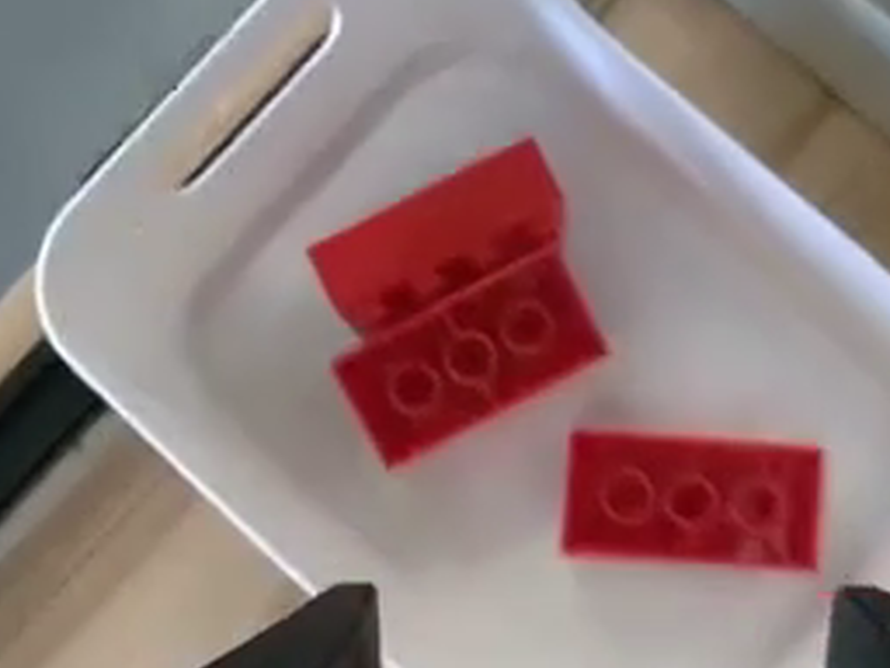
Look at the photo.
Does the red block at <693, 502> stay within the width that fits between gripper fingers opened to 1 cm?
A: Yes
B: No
B
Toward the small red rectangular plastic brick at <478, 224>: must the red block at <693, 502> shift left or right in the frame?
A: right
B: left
B
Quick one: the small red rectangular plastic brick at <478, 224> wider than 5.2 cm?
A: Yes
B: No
B
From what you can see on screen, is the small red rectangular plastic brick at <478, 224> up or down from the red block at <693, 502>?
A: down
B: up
B
